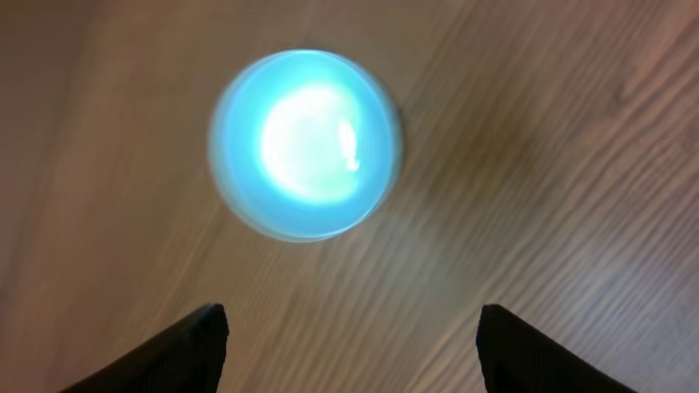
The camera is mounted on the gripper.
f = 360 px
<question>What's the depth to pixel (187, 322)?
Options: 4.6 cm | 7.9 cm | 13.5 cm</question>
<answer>7.9 cm</answer>
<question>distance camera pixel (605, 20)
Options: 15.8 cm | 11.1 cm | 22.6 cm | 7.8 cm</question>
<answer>22.6 cm</answer>
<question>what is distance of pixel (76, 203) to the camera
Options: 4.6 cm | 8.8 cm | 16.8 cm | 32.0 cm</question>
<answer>32.0 cm</answer>
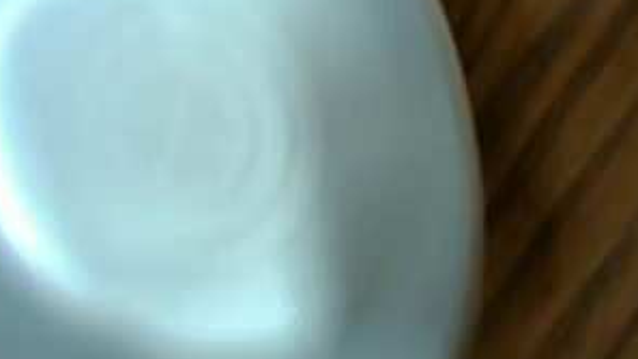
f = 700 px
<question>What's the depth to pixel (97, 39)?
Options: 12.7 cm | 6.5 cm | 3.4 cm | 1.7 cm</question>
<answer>12.7 cm</answer>
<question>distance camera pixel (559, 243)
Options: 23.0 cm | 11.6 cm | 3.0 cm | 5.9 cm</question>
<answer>11.6 cm</answer>
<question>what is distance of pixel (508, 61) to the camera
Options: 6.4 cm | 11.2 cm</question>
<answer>11.2 cm</answer>
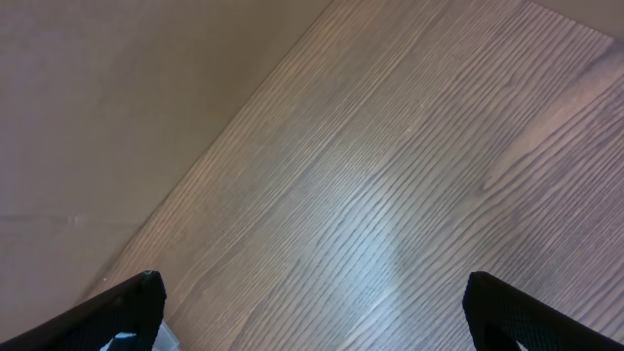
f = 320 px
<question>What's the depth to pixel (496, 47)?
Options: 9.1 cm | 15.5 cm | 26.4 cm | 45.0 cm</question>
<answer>45.0 cm</answer>
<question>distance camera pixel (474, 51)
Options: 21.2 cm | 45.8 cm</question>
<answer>45.8 cm</answer>
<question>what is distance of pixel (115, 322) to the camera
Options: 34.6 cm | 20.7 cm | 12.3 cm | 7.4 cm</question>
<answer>7.4 cm</answer>
